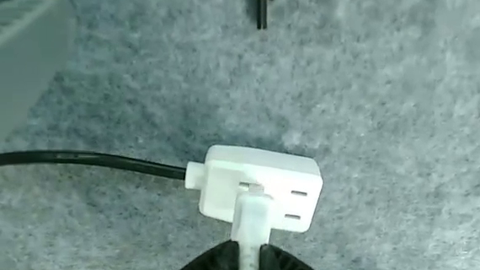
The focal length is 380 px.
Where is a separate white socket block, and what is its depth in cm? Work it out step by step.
Location: (289, 178)
Edge pixels: (186, 177), (319, 196)
Size in pixels = √((319 − 186)² + (196 − 177)²) = 134 px
Real size ≈ 5.5 cm
Distance = focal length × real size ÷ size in pixels = 380 × 5.5 ÷ 134 = 15.6 cm
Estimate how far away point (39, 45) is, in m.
0.088
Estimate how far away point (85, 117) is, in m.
0.156
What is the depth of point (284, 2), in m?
0.139
